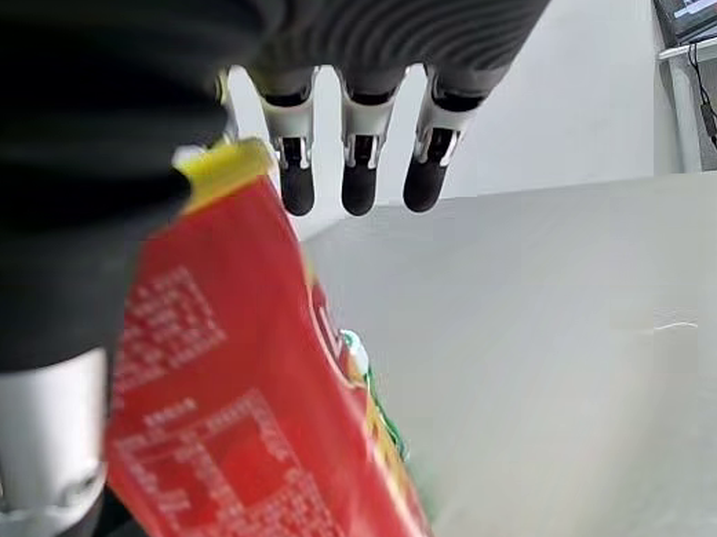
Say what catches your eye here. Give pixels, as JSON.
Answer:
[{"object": "red can", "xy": [261, 442]}]

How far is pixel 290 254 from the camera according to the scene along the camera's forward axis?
0.088 m

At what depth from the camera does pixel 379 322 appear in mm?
418

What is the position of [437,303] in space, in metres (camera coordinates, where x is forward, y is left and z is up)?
(0.405, -0.072, -0.033)

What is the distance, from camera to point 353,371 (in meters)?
0.102

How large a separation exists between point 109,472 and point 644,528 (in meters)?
0.197

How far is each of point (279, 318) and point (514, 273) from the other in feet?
1.129

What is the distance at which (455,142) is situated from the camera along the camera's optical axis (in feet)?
0.499

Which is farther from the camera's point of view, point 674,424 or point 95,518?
point 674,424

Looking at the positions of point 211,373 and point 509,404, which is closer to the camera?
point 211,373

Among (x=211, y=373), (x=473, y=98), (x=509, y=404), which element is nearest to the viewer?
(x=211, y=373)

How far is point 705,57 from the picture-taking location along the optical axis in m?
1.175

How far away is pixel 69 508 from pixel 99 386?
0.020m

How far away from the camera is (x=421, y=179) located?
16.7 cm

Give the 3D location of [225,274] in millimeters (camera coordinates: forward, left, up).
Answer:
(82, 26, -1)

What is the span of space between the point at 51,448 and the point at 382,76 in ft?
0.339

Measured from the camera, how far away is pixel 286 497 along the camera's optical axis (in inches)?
3.67

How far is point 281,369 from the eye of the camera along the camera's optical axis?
0.289 ft
